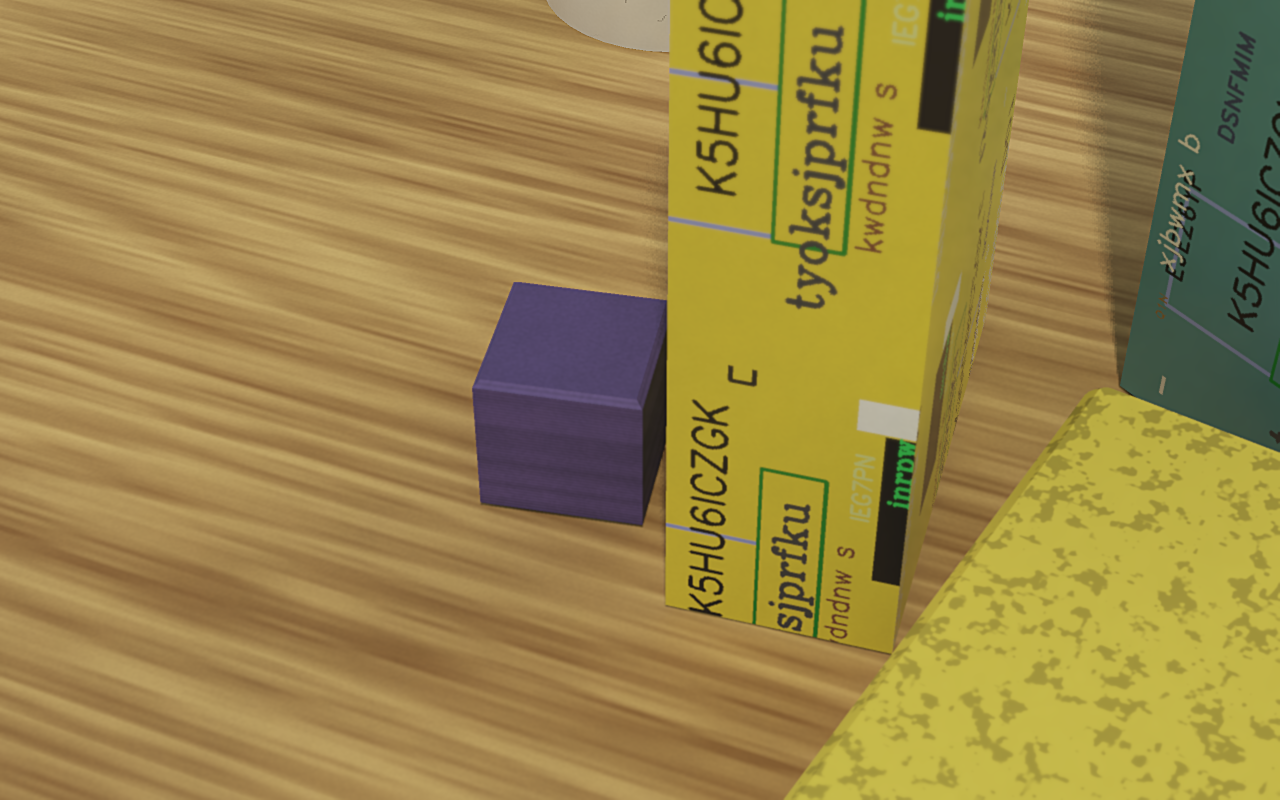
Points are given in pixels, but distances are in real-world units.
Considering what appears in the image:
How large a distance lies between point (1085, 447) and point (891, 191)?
61 millimetres

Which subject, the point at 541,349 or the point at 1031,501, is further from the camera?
the point at 541,349

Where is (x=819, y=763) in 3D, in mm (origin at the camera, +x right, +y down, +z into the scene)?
(23, 46, 267)

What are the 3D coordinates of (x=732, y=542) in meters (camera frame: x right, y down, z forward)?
(0.014, 0.022, 0.321)

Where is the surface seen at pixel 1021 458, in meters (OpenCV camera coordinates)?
(0.065, 0.010, 0.361)

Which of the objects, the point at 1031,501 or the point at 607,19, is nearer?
the point at 1031,501

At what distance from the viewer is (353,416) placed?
1.212ft

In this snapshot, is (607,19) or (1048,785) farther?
(607,19)

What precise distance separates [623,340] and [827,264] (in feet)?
0.218

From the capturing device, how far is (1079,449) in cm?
30.9

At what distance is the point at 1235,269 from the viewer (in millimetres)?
338

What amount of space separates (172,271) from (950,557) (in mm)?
157

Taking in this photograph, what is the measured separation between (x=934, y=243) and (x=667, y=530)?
0.072m

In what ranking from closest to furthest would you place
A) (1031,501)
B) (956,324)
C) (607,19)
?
(1031,501), (956,324), (607,19)

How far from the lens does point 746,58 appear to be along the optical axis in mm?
265

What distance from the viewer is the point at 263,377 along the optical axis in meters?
0.377

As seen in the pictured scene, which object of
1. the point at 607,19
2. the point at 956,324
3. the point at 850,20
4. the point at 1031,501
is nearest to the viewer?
the point at 850,20

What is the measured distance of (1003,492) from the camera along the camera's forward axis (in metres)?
0.355

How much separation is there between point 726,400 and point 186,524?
0.331ft

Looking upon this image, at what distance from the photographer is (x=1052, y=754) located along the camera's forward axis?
0.267 m

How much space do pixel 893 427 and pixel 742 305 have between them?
28mm

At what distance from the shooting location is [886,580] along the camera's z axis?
31.7 centimetres

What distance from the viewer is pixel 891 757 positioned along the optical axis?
0.876 ft
